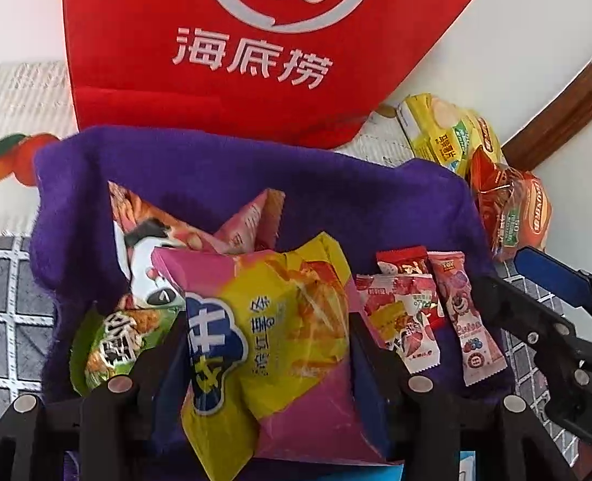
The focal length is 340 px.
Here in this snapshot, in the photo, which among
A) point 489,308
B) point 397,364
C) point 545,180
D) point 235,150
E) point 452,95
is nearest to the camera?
point 397,364

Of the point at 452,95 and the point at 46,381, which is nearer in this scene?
the point at 46,381

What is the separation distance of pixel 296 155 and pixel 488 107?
413mm

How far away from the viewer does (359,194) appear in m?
0.263

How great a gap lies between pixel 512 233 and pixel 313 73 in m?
0.278

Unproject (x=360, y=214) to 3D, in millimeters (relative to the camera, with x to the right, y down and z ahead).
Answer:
(52, -21, 266)

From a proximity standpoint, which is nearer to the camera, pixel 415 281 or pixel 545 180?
pixel 415 281

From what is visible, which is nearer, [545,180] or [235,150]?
[235,150]

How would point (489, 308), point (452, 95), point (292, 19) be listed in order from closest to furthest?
point (489, 308) → point (292, 19) → point (452, 95)

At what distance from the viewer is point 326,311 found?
109mm

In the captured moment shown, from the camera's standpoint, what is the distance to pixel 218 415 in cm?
9.6

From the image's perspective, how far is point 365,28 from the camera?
16.4 centimetres

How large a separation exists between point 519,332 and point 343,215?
6.57 inches

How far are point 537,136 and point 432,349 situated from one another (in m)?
0.532

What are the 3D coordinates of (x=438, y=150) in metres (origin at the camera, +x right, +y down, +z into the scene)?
(0.155, -0.095, 0.329)

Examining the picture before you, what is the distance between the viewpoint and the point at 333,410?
9.7cm

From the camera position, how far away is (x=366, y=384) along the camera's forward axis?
0.089 meters

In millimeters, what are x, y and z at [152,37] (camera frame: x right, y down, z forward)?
(-77, -112, 148)

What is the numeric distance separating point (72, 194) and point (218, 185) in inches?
3.72

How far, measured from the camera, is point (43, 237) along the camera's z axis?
13.6cm

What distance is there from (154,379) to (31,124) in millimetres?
240

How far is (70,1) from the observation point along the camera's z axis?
108mm

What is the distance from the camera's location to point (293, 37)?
0.166m
